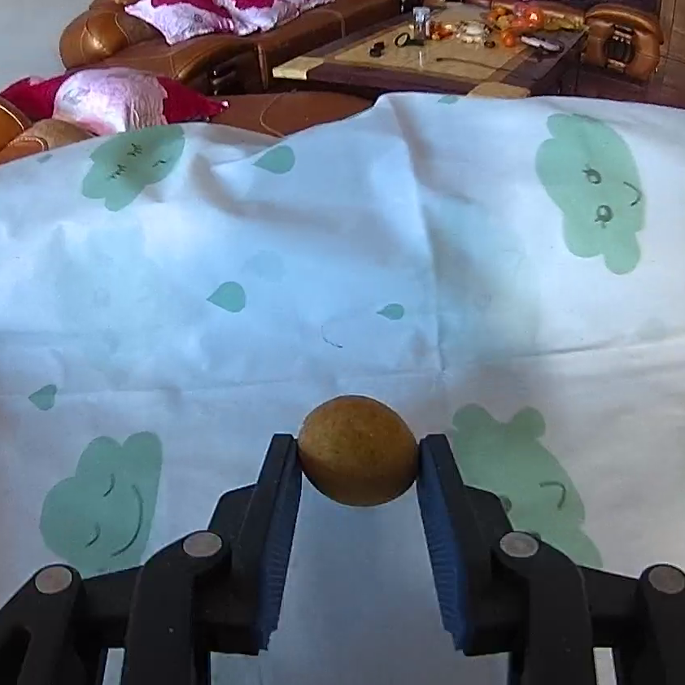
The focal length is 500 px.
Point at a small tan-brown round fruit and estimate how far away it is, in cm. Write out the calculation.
Position in the image: (359, 462)
Edges: (298, 450), (417, 450)
Size in the image = 417 - 298 = 119 px
Physical size ≈ 2.8 cm
Depth = focal length × physical size / size in the image = 500 × 2.8 / 119 = 11.8 cm
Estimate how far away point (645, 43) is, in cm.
227.9
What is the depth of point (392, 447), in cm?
11.1
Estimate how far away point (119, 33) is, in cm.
186.3
